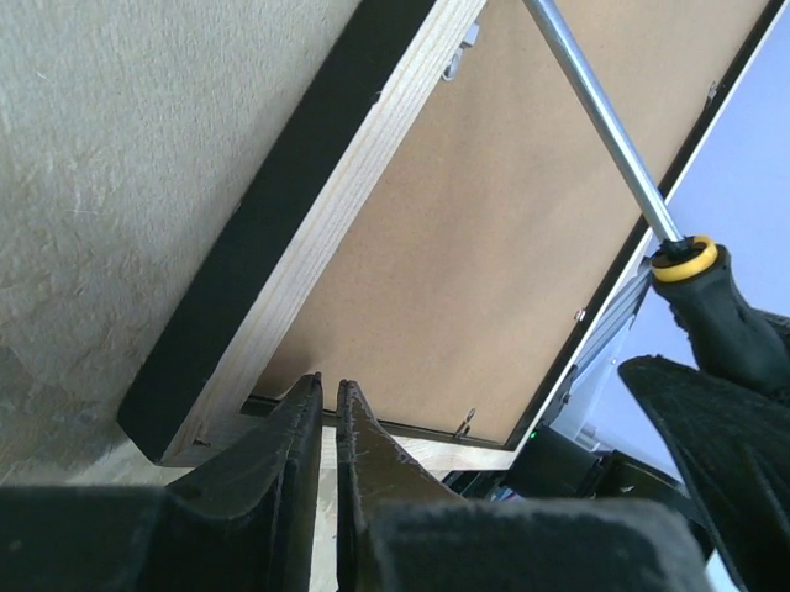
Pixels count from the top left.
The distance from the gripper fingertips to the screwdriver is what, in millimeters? 115 mm.
